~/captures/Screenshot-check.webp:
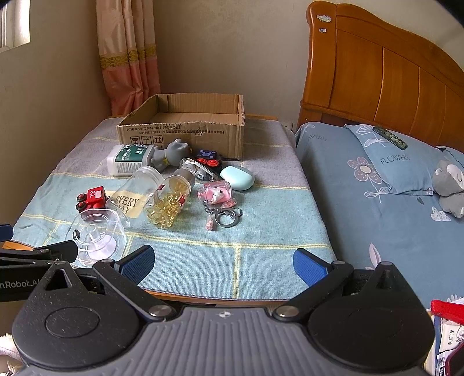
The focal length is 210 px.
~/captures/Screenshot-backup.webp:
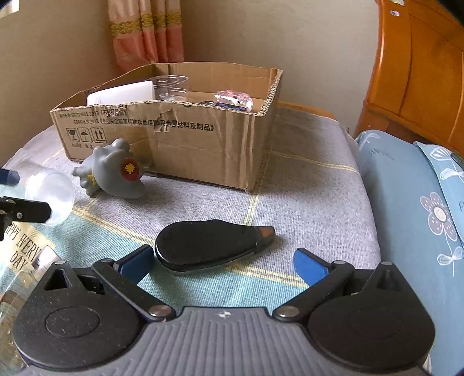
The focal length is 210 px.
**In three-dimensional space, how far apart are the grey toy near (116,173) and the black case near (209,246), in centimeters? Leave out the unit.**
9.5

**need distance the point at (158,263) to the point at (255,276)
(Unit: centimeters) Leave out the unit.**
6.8

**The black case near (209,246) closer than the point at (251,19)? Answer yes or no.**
Yes.

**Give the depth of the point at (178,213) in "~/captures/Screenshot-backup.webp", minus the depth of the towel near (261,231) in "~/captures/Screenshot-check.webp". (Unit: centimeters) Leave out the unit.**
-11.8

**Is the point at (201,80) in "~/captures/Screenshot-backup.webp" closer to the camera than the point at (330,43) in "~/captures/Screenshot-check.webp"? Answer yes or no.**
Yes.

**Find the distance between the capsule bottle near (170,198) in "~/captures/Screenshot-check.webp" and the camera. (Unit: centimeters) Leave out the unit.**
30.5

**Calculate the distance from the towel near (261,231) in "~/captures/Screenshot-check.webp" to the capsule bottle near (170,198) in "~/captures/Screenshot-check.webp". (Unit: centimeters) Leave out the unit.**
13.7

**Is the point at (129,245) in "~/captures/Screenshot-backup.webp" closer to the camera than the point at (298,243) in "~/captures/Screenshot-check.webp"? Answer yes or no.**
Yes.

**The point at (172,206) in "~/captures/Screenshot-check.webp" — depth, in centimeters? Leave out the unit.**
29.9

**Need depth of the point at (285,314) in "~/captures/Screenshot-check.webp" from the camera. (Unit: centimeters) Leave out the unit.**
5.5

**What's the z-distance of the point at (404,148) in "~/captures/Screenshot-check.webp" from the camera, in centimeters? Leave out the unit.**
60.4

